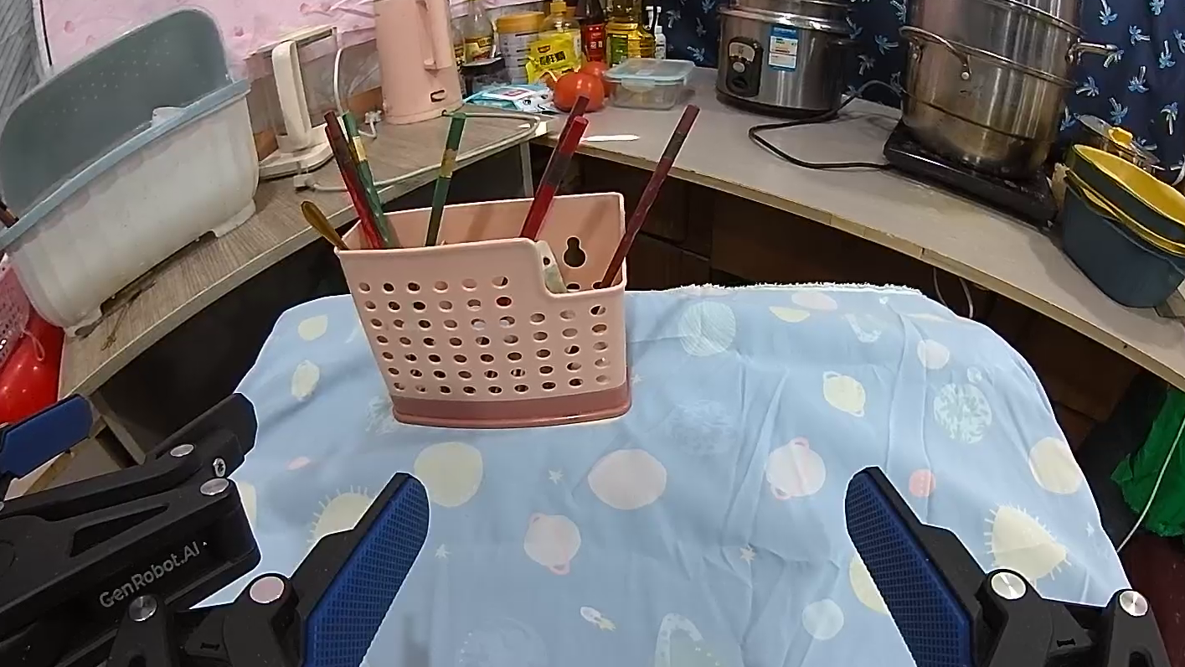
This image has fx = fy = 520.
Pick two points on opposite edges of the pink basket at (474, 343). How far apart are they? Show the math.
Real size: about 15.9 cm
Edge pixels: (478, 202), (496, 426)
Size in pixels = sqrt((496 - 478)^2 + (426 - 202)^2) = 225 px
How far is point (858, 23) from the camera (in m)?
0.896
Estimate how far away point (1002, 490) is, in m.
0.284
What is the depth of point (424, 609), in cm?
25.4
